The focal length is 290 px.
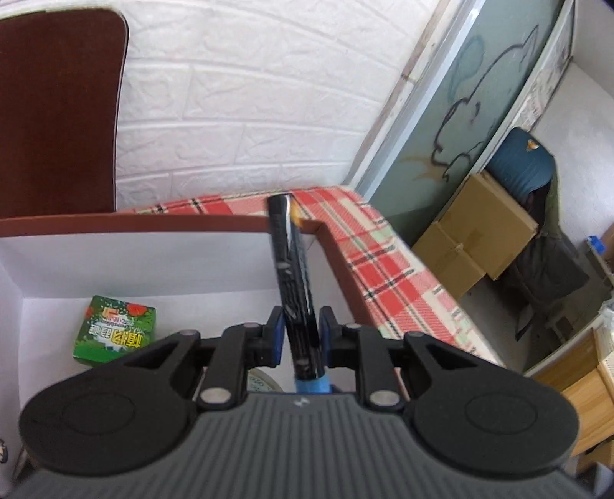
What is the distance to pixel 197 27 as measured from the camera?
21.6cm

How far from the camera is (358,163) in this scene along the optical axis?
575mm

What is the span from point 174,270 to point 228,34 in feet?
0.834

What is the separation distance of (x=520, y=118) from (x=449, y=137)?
66.4 cm

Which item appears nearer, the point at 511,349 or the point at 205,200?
the point at 205,200

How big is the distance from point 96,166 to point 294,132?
11.53 inches

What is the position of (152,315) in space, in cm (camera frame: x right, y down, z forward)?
(-11.8, 5.4, 20.6)

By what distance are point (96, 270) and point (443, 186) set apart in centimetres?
115.8

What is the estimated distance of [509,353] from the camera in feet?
3.941

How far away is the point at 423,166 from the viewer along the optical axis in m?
0.764

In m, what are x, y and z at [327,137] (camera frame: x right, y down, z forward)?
(0.051, -0.196, 0.478)

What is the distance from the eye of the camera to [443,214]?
1.103 m

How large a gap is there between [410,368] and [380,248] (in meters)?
0.354

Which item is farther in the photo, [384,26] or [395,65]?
[395,65]

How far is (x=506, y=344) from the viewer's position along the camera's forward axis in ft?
4.089

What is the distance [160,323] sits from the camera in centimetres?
22.6

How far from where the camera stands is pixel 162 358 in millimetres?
79

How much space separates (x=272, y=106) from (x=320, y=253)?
241 millimetres

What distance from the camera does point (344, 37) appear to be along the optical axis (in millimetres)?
326

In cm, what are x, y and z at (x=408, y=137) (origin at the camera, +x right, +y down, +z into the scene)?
(25.2, -25.5, 59.1)

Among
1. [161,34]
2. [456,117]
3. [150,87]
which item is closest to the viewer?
[161,34]

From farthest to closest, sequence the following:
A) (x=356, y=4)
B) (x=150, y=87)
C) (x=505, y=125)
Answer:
(x=505, y=125), (x=356, y=4), (x=150, y=87)

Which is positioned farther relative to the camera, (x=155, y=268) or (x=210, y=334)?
(x=210, y=334)
